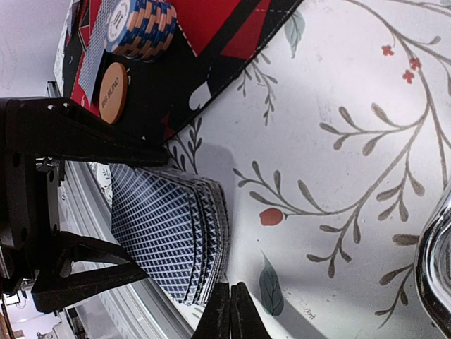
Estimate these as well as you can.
Robot self-check: advance 200 mm in gripper direction; still short of the orange disc at 115,82?
=> no
Tell me how to nudge the arm so it's aiming right at the orange disc at 115,82. Answer in millimeters.
=> 84 mm left and 77 mm up.
